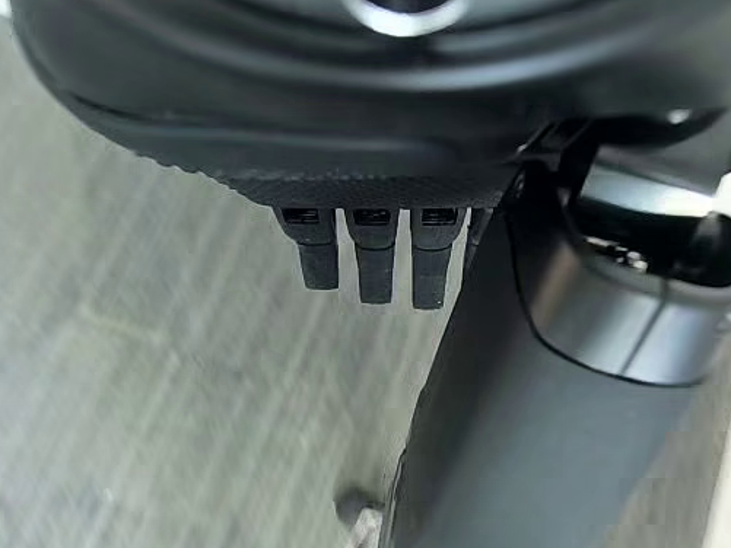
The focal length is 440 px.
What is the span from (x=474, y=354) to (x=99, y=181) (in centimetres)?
73.1

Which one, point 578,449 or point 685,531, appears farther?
point 685,531

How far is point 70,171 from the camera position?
0.667 meters

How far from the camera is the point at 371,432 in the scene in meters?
0.642

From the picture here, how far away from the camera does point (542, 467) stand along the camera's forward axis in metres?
0.059

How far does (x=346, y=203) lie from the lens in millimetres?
107

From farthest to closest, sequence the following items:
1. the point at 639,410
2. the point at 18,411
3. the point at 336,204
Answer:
the point at 18,411, the point at 336,204, the point at 639,410

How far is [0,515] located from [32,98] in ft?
1.839

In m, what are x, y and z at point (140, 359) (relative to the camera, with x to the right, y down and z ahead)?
(-0.304, 0.117, 0.636)

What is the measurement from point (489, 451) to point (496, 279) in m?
0.025

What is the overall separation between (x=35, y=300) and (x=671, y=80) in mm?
758

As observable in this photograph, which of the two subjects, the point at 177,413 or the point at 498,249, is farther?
the point at 177,413

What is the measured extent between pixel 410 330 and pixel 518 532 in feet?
1.999

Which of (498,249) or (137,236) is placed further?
(137,236)

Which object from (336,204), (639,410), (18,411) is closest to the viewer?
(639,410)

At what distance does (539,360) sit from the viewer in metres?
0.055

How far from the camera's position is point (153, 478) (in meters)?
0.615

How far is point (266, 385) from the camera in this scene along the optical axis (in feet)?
2.103

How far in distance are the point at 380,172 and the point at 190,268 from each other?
0.639 meters

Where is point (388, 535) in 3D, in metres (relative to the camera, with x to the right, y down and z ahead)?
(0.005, 0.052, 0.087)

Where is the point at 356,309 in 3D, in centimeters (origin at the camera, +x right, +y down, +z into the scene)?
(-1.2, 5.4, 66.7)

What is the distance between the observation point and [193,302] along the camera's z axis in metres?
0.651

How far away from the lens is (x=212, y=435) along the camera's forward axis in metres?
0.627
